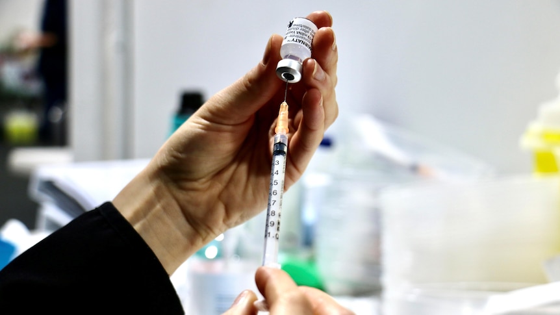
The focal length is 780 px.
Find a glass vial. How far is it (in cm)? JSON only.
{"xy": [295, 49], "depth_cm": 38.2}
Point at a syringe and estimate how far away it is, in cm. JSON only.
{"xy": [277, 188], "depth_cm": 39.0}
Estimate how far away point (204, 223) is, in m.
0.437
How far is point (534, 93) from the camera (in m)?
0.562
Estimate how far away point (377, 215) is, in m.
0.520
